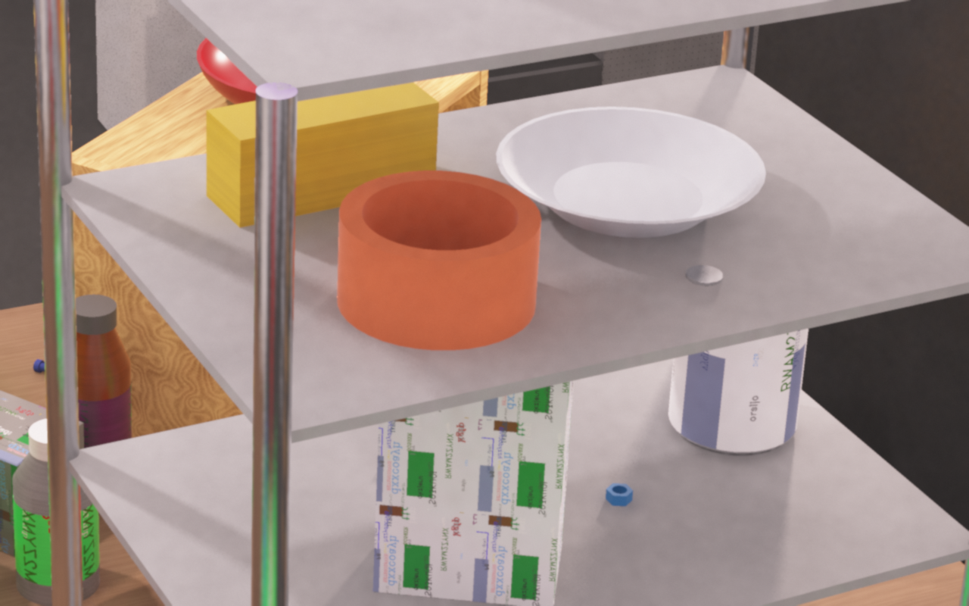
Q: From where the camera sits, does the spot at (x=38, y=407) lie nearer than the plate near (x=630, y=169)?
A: No.
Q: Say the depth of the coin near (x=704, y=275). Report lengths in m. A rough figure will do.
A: 1.4
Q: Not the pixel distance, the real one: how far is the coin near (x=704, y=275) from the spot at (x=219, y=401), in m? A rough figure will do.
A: 0.5
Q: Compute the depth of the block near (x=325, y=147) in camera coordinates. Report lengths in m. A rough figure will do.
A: 1.4
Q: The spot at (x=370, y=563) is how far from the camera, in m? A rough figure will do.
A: 1.5
